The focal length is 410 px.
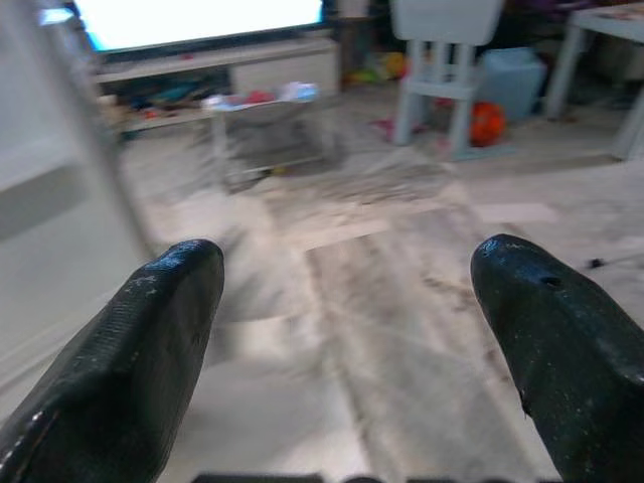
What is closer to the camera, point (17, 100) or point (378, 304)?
point (17, 100)

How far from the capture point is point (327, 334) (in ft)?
3.457

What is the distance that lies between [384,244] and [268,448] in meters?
0.700

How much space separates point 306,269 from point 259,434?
0.505 meters

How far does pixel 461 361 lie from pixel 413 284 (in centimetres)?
26.9

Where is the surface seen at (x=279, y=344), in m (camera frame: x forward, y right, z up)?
(1.037, -0.116, -0.267)

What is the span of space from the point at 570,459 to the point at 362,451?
2.856 ft

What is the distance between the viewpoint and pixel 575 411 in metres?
0.063

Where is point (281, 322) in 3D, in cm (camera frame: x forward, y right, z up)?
(109.2, -11.7, -22.2)

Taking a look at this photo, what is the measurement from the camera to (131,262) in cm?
69.6

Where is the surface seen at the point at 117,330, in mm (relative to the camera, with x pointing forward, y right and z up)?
(61, -31, -14)

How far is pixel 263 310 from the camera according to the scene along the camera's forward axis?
1128mm

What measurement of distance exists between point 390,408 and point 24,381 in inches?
26.69

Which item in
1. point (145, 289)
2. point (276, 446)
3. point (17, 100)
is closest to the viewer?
point (145, 289)

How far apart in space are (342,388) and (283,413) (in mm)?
143

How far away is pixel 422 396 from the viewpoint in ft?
2.995

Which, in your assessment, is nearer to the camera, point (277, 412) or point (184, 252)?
point (184, 252)

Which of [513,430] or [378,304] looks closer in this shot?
[513,430]

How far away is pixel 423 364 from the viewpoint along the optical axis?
38.27 inches

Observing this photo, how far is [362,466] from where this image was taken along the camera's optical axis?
2.673ft

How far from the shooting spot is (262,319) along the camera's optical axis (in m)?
1.106

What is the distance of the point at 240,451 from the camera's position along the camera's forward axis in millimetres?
847

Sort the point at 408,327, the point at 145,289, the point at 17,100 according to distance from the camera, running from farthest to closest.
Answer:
the point at 408,327 → the point at 17,100 → the point at 145,289
